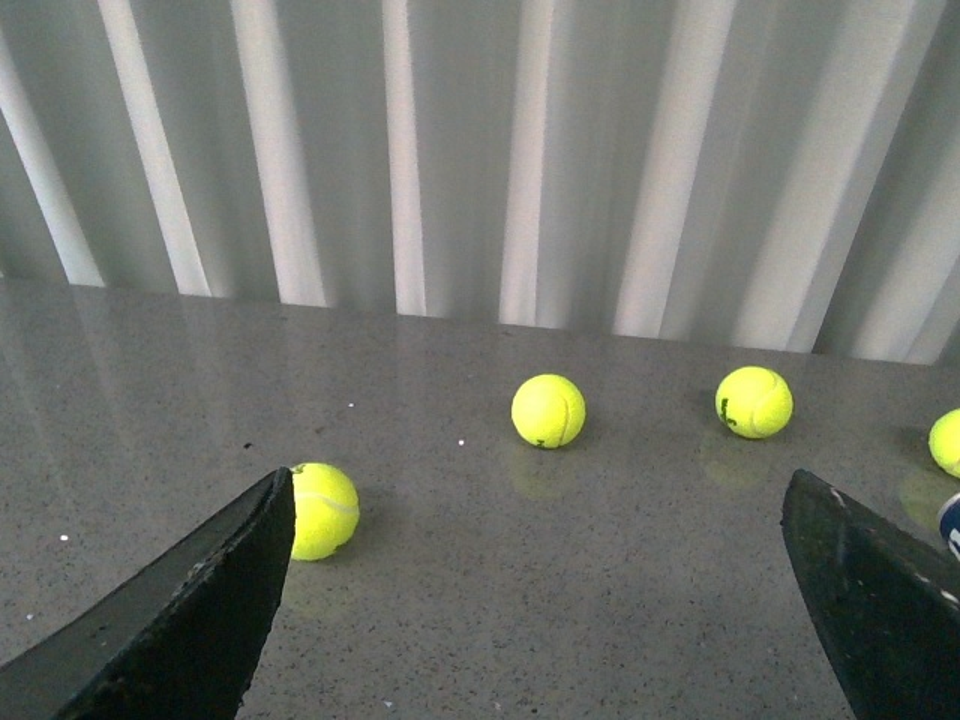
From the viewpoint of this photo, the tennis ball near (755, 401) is 21.7 in away.
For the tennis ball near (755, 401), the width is 2.7 in.
